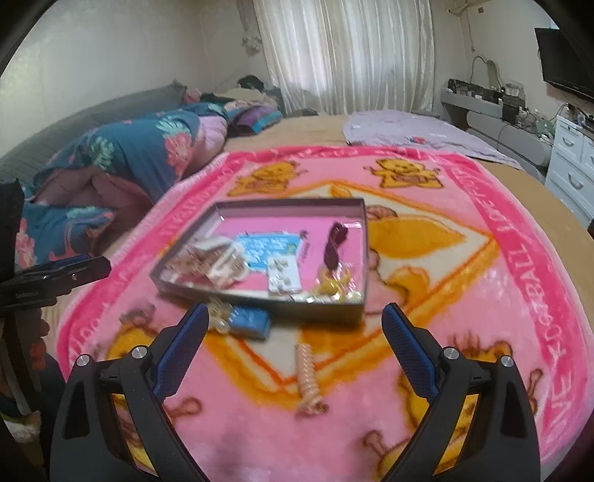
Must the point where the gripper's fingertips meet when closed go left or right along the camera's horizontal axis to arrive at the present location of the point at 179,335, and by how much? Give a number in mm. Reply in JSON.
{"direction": "left", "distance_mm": 49}

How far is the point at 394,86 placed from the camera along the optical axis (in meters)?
2.026

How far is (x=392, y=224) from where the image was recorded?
1.215 ft

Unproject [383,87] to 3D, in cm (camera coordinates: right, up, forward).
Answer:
(103.9, 183.6, 206.2)

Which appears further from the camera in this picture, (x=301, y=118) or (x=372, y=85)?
(x=372, y=85)

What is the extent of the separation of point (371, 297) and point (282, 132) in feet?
3.708

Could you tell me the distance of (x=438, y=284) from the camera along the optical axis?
252mm

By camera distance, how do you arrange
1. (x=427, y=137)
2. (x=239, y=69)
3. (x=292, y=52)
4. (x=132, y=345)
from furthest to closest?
(x=239, y=69)
(x=292, y=52)
(x=427, y=137)
(x=132, y=345)

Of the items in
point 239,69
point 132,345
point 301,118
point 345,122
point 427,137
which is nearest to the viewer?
point 132,345

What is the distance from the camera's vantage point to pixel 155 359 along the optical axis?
0.214 feet

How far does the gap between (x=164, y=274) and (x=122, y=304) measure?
0.344 feet

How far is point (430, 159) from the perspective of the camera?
596 millimetres

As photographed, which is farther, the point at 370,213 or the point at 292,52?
the point at 292,52

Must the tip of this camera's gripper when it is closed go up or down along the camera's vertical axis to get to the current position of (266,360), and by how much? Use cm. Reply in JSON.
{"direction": "down", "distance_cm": 8.5}

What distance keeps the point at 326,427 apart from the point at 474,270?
11.18 inches

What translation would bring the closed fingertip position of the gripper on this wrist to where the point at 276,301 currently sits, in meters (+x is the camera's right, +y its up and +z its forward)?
(-0.020, -0.025, 0.103)

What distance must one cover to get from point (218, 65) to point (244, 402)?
3202 mm

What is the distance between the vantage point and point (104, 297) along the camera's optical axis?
12.55 inches

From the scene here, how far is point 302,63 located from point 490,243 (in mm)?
2780

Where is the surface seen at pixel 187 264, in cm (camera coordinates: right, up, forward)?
(-16.1, -3.2, 31.5)

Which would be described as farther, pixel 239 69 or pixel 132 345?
pixel 239 69

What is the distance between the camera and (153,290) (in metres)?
0.320

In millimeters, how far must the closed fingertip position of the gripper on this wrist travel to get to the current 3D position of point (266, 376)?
121

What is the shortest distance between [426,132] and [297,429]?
1200 millimetres

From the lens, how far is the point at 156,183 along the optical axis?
1.778 ft

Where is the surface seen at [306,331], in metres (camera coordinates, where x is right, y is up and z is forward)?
(0.013, -0.097, 0.238)

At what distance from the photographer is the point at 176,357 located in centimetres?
7.3
